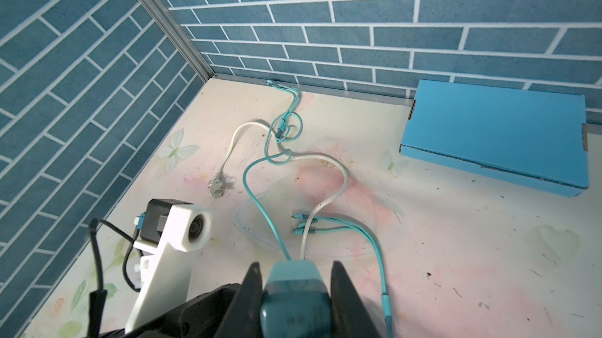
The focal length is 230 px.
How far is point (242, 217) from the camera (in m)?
0.408
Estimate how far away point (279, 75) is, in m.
0.570
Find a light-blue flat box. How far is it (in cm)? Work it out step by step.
Position in the image: (495, 136)
Endpoints: (493, 178), (502, 87)
Span in the image = sqrt((502 - 493)^2 + (178 - 87)^2) = 91 px
Real span ≈ 13.3 cm
Depth = focal length * real span / span in the image = 230 * 13.3 / 91 = 33.6 cm
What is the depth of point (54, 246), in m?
0.489
